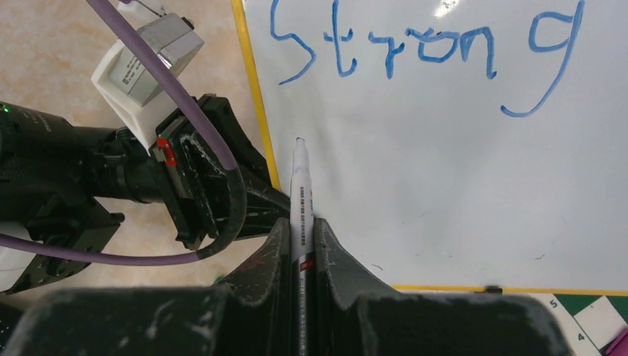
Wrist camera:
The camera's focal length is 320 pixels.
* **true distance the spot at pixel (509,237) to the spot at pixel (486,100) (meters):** 0.127
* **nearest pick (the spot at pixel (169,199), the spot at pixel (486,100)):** spot at pixel (486,100)
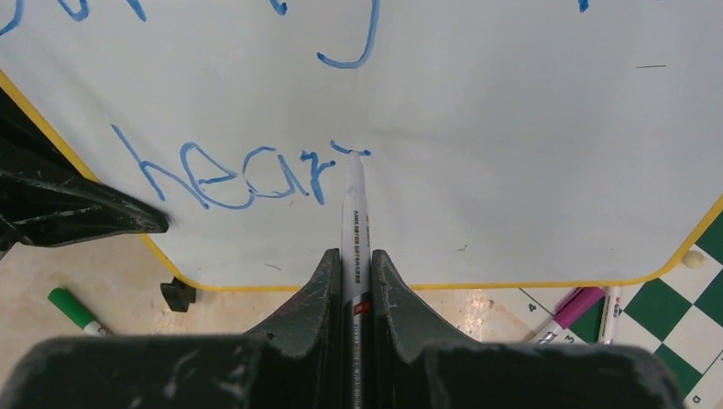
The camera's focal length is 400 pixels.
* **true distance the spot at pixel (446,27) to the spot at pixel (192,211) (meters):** 0.179
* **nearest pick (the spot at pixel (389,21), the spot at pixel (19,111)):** spot at pixel (389,21)
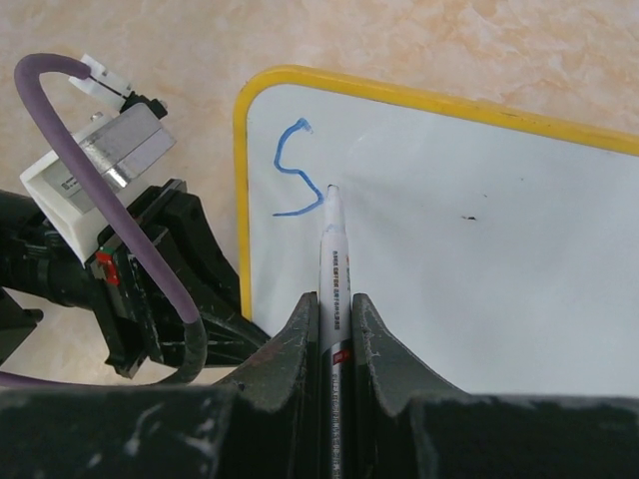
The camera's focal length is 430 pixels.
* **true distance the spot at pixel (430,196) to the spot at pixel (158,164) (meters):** 0.304
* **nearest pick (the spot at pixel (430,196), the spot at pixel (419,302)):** spot at pixel (430,196)
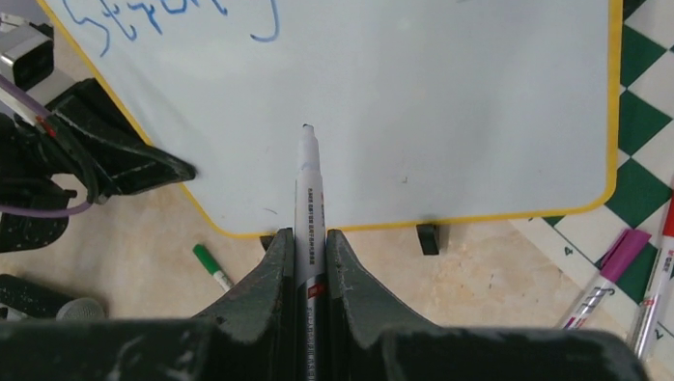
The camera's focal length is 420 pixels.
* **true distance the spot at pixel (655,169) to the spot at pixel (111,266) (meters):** 0.581
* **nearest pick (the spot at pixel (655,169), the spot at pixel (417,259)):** spot at pixel (655,169)
